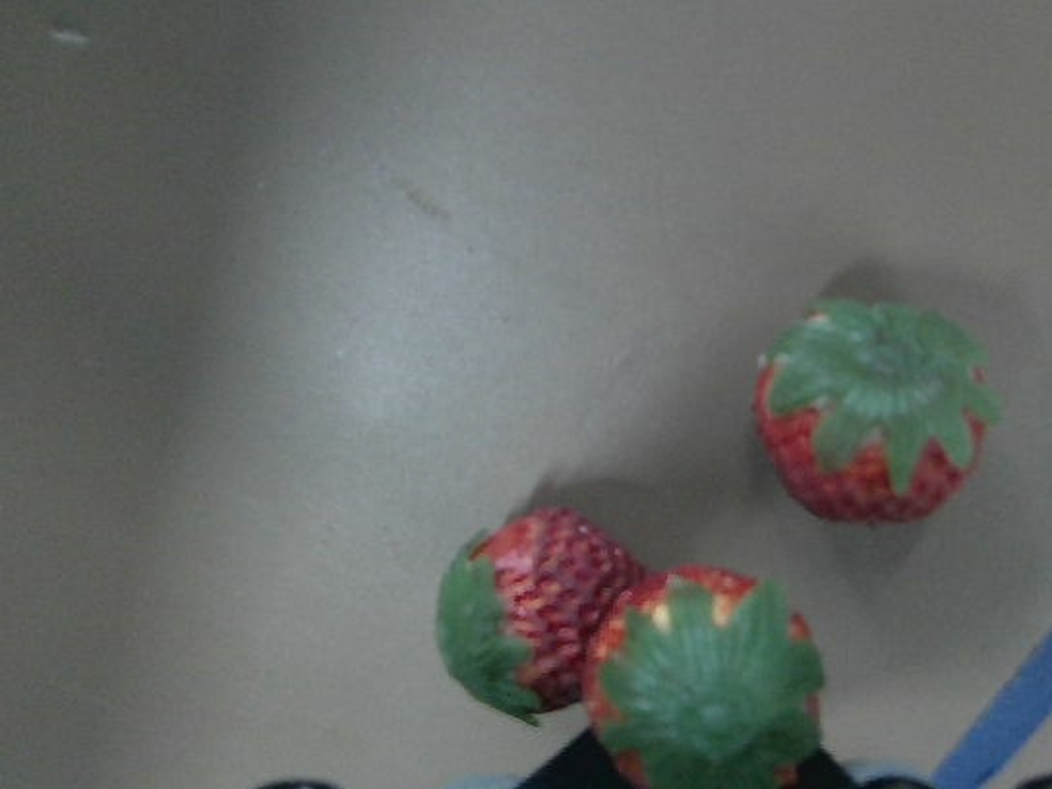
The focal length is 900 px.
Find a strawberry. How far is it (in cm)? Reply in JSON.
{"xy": [875, 405], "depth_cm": 11.2}
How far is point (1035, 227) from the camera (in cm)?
12.8
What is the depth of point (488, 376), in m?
0.146
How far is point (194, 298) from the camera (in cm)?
14.8
